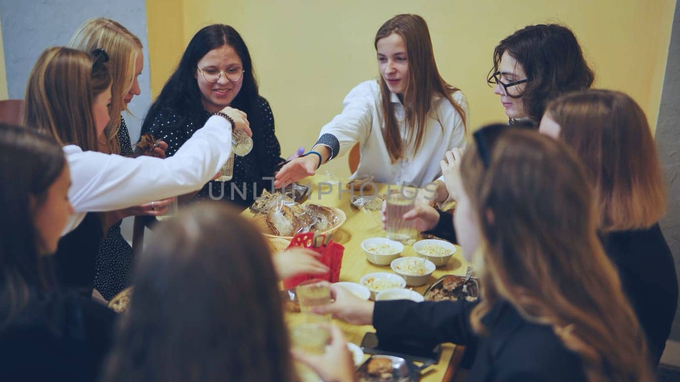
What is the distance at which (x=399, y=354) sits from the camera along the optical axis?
146 cm

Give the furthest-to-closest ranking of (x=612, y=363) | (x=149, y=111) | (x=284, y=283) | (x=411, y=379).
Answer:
1. (x=149, y=111)
2. (x=284, y=283)
3. (x=411, y=379)
4. (x=612, y=363)

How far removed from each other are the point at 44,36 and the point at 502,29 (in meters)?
2.68

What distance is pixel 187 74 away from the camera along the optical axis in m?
2.57

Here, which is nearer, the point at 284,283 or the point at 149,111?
the point at 284,283

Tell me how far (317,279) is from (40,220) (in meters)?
0.67

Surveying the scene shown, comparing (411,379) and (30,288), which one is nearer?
(30,288)

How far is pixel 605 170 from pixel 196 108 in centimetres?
173

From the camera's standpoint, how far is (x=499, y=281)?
1.03 metres

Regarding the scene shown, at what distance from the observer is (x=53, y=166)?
46.3 inches

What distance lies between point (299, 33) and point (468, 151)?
2.80 metres

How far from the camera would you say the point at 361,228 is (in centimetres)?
221

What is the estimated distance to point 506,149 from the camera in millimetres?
1018

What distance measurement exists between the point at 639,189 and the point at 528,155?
1.99ft

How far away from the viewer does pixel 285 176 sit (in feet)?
7.67

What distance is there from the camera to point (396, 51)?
2.70m

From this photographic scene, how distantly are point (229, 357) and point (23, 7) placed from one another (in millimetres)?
3573

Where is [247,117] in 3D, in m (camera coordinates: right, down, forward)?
(-0.42, -0.34, 2.77)

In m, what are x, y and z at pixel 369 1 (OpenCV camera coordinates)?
(0.17, -1.09, 3.52)

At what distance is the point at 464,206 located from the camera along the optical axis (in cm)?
116

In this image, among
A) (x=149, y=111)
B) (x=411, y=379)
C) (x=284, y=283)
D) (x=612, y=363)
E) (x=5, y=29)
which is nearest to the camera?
(x=612, y=363)

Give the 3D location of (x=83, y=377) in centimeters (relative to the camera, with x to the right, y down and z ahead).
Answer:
(-48, 35, 113)

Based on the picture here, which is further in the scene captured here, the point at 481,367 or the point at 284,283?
the point at 284,283
